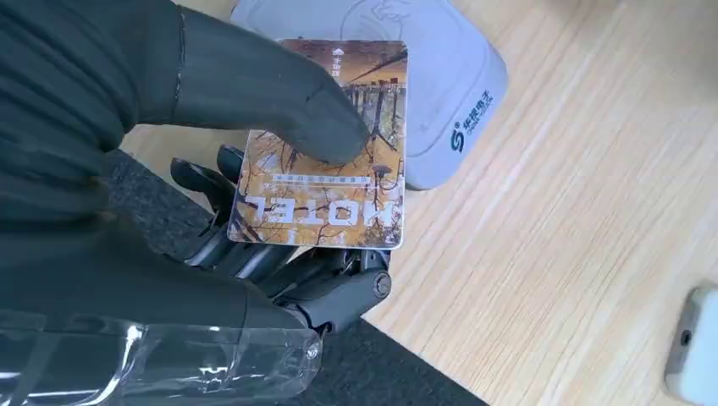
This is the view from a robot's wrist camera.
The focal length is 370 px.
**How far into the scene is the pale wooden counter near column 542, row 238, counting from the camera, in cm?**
It's about 20.4 centimeters away.

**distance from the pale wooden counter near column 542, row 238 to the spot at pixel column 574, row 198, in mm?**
I'd say 31 millimeters.

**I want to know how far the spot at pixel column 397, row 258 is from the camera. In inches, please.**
The spot at pixel column 397, row 258 sits about 7.2 inches away.

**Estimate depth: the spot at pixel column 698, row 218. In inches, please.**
I'd estimate 9.2 inches.

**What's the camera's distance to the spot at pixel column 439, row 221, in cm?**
18.6 centimeters, roughly.

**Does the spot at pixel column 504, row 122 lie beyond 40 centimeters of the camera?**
No

